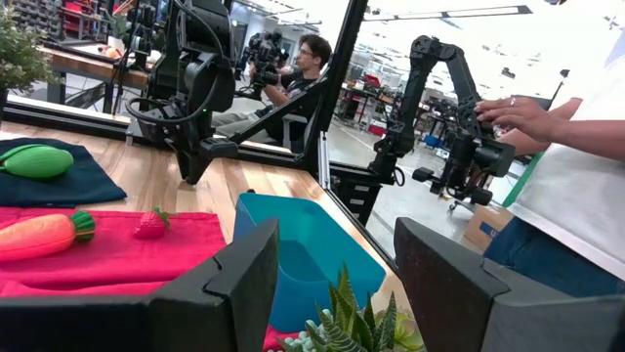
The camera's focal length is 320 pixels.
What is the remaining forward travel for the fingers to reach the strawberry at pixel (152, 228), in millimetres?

Roughly 247 millimetres

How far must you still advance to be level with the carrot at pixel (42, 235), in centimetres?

Roughly 16.9 centimetres

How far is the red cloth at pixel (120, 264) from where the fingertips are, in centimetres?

Roughly 31.2 centimetres

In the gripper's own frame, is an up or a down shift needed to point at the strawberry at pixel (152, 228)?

Down

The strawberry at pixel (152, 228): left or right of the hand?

Left

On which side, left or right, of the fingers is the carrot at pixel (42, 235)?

Left

